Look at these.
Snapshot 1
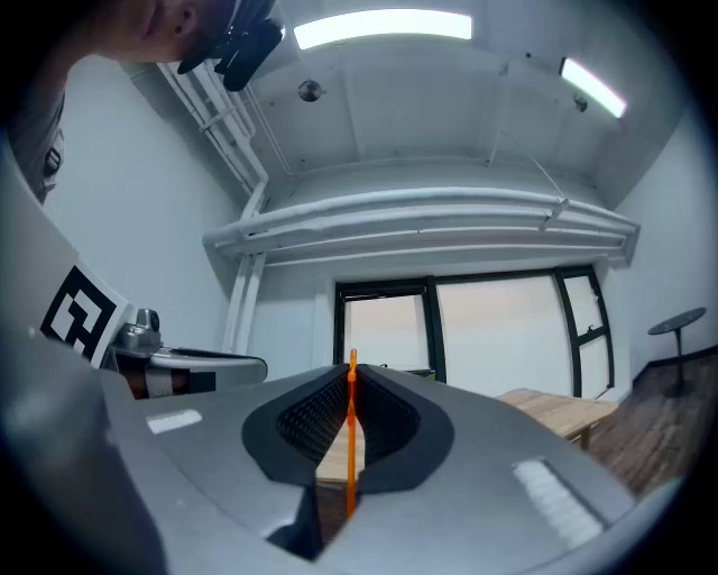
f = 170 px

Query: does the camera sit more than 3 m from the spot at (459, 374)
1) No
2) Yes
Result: 1
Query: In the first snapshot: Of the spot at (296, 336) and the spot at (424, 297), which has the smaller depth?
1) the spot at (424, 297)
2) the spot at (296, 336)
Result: 2
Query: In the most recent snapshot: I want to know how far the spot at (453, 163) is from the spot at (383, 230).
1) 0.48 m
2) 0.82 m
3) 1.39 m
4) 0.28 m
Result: 3
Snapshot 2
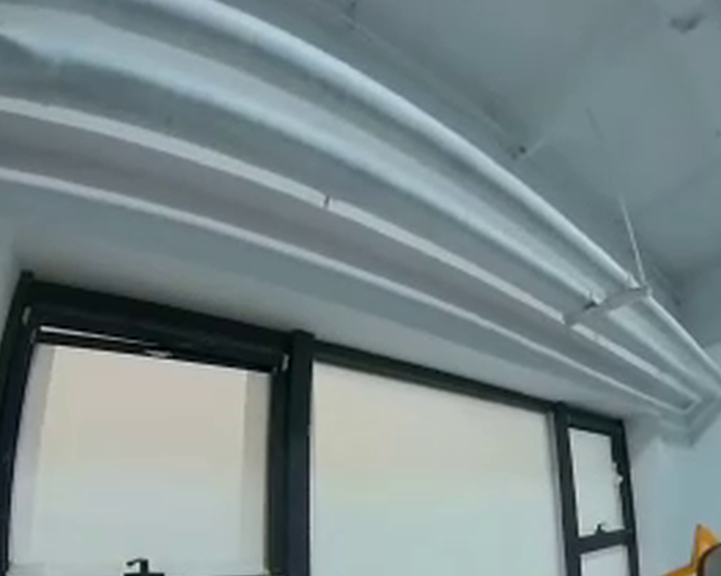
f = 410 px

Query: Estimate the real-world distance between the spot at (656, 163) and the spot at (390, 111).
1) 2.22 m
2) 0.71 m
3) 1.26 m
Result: 1
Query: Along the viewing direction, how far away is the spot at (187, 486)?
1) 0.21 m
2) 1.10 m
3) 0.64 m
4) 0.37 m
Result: 2
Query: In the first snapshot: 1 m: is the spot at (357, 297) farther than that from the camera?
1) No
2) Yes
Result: 2
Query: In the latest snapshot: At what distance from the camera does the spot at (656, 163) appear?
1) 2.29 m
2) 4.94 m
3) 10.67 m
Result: 1
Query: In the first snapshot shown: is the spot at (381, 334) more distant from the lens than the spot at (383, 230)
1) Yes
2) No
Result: 1
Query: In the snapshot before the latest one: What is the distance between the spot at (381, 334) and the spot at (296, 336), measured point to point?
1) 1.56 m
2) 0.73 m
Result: 2
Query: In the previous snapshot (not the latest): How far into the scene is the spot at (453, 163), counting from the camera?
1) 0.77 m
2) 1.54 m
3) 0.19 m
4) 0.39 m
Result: 2
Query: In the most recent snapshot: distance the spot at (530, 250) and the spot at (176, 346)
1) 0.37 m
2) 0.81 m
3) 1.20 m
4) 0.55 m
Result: 3
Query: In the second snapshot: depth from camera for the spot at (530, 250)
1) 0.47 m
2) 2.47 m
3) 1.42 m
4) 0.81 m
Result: 3
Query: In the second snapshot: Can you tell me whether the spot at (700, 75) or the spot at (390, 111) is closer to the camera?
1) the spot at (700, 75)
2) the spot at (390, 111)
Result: 2
